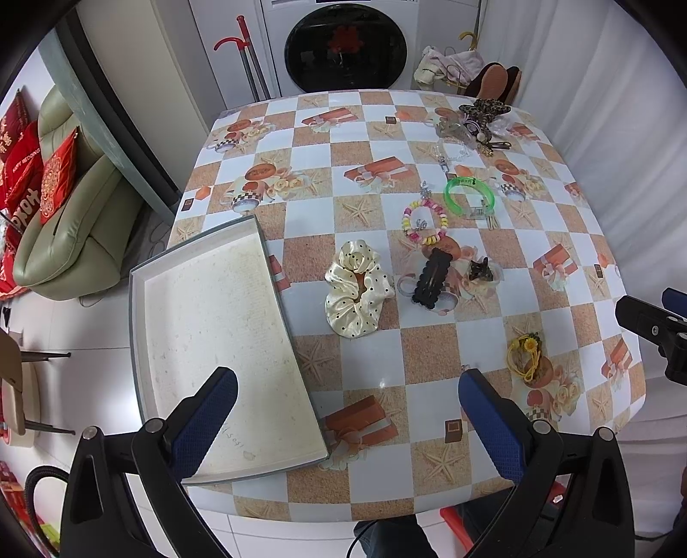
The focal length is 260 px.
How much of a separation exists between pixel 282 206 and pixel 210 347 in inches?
8.34

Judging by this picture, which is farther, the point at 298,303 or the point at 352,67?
the point at 352,67

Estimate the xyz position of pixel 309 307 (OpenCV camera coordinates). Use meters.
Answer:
(-0.042, 0.016, 0.298)

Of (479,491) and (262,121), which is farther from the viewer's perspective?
(262,121)

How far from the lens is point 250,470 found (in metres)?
0.222

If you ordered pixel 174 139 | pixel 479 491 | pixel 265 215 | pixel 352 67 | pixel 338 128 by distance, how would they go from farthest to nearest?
pixel 352 67, pixel 174 139, pixel 338 128, pixel 265 215, pixel 479 491

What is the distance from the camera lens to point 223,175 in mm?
383

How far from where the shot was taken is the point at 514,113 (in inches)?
17.39

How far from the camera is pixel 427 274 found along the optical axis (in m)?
0.301

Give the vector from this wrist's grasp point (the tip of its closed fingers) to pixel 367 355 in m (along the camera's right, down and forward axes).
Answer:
(0.023, 0.031, 0.145)

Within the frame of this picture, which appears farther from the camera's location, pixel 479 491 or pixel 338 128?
pixel 338 128

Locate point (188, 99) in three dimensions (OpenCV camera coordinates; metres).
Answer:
(-0.526, -0.647, 0.585)

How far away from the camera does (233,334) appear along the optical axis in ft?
0.930

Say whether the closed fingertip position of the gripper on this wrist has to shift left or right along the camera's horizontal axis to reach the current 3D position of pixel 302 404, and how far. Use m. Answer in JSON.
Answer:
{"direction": "left", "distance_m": 0.046}

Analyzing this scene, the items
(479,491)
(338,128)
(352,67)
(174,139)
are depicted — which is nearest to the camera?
(479,491)

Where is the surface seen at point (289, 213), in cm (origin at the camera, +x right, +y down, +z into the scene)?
(-7.8, -11.0, 34.6)

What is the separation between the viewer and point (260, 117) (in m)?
0.435

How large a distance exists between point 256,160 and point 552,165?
1.937ft

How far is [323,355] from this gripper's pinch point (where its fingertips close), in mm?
153

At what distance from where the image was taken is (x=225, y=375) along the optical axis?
10.0 centimetres

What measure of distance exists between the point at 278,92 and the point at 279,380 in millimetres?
1154

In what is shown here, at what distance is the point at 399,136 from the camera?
0.399 m

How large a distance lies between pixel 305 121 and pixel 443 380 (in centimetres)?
48.3

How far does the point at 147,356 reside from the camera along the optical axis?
27.1 centimetres

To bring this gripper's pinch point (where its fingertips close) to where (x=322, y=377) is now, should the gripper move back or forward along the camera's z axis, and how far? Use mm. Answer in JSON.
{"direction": "forward", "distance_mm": 139}

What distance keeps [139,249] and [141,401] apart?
1154mm

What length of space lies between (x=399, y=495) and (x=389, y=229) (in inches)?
12.41
